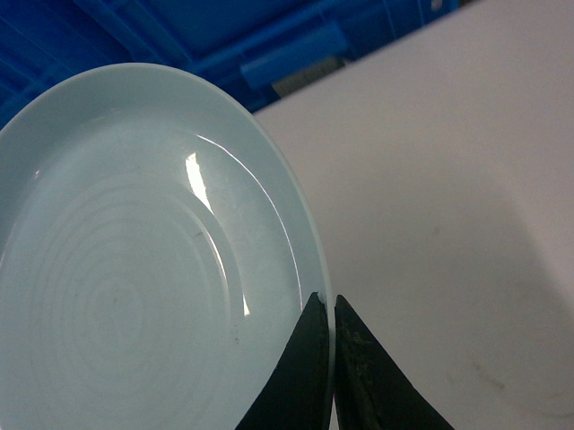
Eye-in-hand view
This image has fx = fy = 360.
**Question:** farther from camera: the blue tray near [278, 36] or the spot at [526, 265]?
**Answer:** The blue tray near [278, 36].

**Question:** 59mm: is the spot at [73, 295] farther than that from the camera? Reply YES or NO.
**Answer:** YES.

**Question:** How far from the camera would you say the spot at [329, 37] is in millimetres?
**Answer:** 329mm.

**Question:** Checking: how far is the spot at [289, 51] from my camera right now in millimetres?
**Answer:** 337mm.

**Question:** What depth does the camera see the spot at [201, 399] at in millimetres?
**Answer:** 116mm.

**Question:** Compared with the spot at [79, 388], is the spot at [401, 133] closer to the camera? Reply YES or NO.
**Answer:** NO.

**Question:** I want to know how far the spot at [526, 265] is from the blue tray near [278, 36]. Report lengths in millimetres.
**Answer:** 274mm.

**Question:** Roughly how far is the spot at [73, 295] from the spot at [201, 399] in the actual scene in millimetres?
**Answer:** 69mm.

